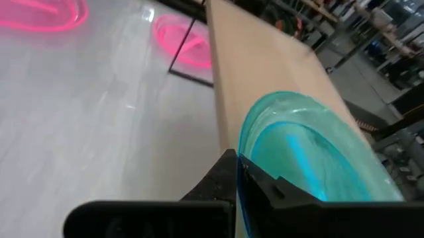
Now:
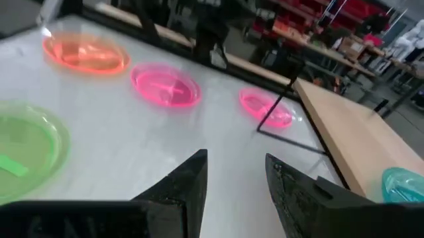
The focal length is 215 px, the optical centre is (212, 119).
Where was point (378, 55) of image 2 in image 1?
[344, 1]
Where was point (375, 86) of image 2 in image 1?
[335, 33]
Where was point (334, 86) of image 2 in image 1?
[296, 31]
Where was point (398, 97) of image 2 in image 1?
[354, 46]
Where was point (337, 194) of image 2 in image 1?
on the gripper
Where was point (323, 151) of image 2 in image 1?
hidden
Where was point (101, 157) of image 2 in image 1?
out of view
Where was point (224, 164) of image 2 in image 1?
[98, 116]
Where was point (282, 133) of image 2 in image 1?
[205, 75]
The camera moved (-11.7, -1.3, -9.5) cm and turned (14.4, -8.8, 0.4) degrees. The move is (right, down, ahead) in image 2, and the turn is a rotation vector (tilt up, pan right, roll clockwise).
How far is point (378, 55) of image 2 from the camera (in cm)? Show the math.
Same point in image 1: (344, 1)
Lens distortion: small
Without the rotation = (344, 1) rotated by (-14.4, 8.8, -0.4) degrees = (377, 54)
Disparity in x = 377 − 378 = -1 px, too small to triangulate
Depth by eye ≈ 309.9 cm
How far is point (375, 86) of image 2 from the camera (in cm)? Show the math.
Same point in image 1: (335, 33)
Lens distortion: small
Without the rotation = (335, 33) rotated by (-14.4, 8.8, -0.4) degrees = (372, 85)
Disparity in x = 372 − 375 = -3 px, too small to triangulate
Depth by eye ≈ 304.3 cm
